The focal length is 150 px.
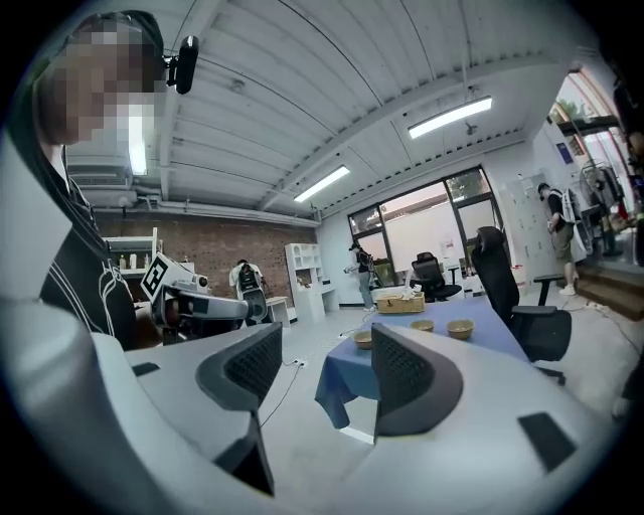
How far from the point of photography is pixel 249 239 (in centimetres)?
314.4

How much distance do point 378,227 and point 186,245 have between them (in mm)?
4242

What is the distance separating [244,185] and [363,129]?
2.246 m

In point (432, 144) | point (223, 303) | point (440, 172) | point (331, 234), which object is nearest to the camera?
point (223, 303)

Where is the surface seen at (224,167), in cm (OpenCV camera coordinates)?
(-156.2, -131.3, 192.7)

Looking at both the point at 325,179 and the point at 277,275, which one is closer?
the point at 325,179

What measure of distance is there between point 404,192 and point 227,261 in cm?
420.6

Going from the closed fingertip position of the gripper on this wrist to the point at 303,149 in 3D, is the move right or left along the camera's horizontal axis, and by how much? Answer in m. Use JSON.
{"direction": "left", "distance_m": 0.320}

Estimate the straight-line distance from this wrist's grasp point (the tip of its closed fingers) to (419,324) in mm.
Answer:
718

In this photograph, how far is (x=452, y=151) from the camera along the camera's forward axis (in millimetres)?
2161

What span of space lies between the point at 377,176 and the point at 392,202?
82.7cm

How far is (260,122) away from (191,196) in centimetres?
207.6

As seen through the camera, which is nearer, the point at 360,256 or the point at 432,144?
the point at 432,144

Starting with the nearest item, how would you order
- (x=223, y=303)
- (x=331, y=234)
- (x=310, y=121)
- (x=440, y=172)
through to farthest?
(x=223, y=303)
(x=310, y=121)
(x=440, y=172)
(x=331, y=234)

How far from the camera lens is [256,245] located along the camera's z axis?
10.621 ft

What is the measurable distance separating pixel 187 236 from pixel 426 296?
4.306 m

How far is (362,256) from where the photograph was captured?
3.649m

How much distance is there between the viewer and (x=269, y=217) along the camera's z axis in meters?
3.257

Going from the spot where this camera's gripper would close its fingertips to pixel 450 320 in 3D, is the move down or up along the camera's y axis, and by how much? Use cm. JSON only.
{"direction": "down", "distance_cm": 28.2}

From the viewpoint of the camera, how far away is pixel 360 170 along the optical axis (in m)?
2.772

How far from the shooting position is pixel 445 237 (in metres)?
2.371

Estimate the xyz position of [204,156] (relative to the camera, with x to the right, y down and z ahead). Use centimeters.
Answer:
(-168.5, -133.4, 157.5)

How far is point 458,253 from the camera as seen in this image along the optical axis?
100.69 inches

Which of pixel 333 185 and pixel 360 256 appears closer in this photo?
pixel 333 185

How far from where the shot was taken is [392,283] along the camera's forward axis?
3540 millimetres

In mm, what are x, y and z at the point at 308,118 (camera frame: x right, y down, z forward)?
(-204, -1625, 1483)

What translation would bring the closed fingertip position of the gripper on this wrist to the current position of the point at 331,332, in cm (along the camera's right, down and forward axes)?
(12.2, 139.2, 239.9)
